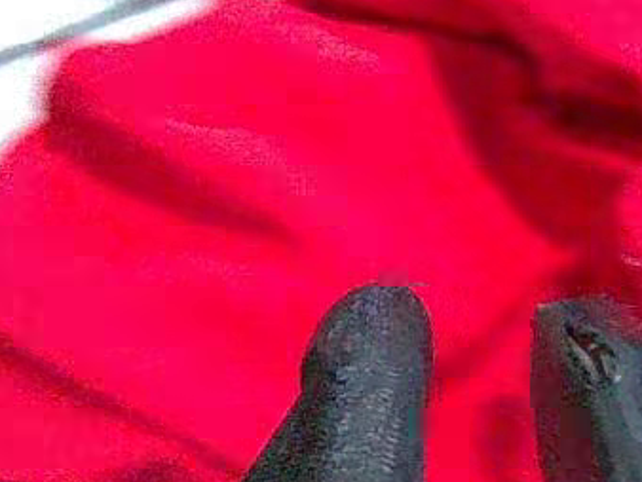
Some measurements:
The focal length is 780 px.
the point at <599, 93> range from camera (cm)	22
viewer distance to the point at <409, 33> (cm)	27
larger camera distance the point at <352, 42> or the point at <595, 327>	point at <352, 42>
the point at <625, 388> depth from viewpoint (cm)	7
camera-to-point at <380, 376> distance (cm)	7
the point at <409, 33> → the point at <456, 93> length (cm)	3
range to the point at <456, 93> (cm)	25
